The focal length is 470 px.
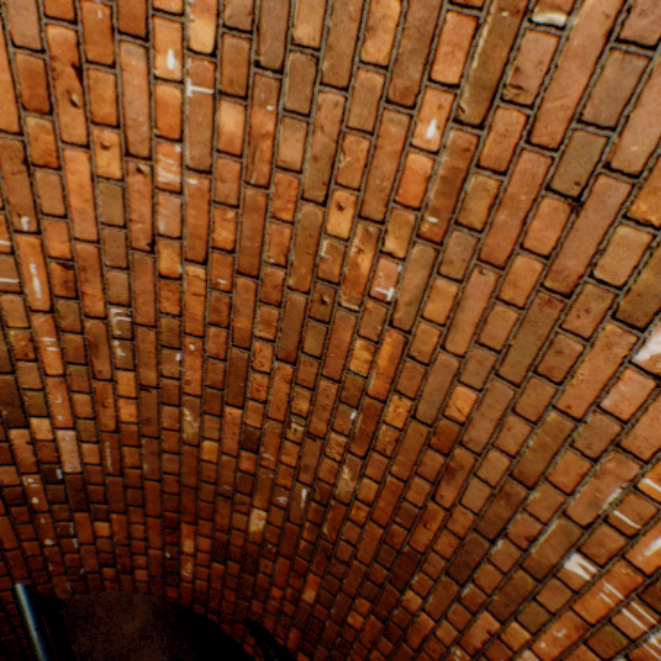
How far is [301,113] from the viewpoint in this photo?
4.37 feet

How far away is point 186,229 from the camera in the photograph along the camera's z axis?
1.58 meters

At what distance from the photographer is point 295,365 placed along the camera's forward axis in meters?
1.78

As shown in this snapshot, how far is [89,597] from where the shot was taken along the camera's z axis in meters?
2.89

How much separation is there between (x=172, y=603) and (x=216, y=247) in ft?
8.39

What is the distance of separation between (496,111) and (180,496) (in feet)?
7.19

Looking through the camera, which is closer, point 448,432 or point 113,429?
point 448,432

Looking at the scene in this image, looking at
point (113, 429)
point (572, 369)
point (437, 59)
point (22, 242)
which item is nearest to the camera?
point (437, 59)

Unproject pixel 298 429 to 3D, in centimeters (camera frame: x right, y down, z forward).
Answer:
(-13, 42, 194)

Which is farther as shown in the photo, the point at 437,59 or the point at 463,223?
the point at 463,223

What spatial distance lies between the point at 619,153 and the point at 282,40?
874mm

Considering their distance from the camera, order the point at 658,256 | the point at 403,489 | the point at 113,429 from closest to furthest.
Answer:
the point at 658,256
the point at 403,489
the point at 113,429

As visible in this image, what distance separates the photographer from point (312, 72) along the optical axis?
1.27 metres

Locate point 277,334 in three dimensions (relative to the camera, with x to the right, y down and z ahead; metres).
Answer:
(-0.19, 0.02, 1.73)

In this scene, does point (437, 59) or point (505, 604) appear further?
point (505, 604)

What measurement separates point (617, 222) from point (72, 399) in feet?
6.80

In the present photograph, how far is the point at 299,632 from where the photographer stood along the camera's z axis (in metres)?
2.74

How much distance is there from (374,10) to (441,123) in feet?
1.00

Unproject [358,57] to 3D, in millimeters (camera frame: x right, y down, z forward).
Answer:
(71, -693, 1229)

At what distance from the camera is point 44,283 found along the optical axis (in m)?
1.70

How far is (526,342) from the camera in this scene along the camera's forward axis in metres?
1.34

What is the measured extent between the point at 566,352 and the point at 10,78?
172 centimetres

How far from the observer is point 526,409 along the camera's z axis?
140 cm
